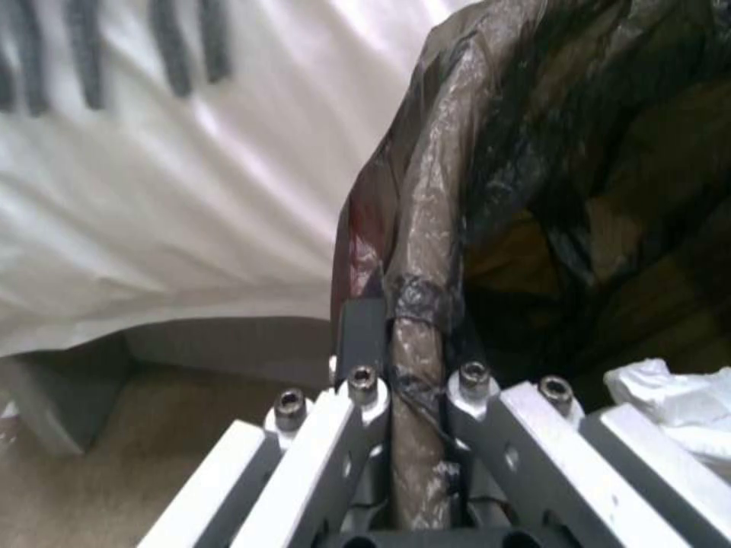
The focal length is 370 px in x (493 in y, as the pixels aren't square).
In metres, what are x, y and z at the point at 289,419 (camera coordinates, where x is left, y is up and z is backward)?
(0.019, -0.028, -0.097)

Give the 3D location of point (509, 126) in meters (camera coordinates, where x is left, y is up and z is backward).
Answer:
(-0.060, 0.046, -0.153)

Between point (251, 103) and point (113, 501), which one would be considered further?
point (113, 501)

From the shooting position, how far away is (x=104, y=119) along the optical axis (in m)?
0.288

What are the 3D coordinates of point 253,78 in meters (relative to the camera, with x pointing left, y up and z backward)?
(0.086, 0.116, -0.289)

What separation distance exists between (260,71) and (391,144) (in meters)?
0.180

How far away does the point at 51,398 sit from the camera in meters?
0.495

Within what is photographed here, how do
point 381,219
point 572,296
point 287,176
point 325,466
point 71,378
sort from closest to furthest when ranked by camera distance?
1. point 325,466
2. point 381,219
3. point 572,296
4. point 287,176
5. point 71,378

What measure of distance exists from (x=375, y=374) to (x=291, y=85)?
0.786ft

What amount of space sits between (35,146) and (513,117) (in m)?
0.352

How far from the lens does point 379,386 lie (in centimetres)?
10.3

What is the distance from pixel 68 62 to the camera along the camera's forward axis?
0.913ft

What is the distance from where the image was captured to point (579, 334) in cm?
23.0

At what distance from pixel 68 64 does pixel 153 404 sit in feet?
1.548

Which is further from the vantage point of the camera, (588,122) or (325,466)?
(588,122)

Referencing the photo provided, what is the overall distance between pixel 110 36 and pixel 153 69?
4.0cm

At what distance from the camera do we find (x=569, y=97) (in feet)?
0.522

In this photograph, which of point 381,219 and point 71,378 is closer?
point 381,219

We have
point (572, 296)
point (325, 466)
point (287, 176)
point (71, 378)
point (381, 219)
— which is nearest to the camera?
point (325, 466)

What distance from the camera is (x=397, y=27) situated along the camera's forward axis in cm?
27.7

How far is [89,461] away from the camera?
536 mm

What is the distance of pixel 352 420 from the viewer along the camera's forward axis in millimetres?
91

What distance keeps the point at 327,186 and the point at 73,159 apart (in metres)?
0.207
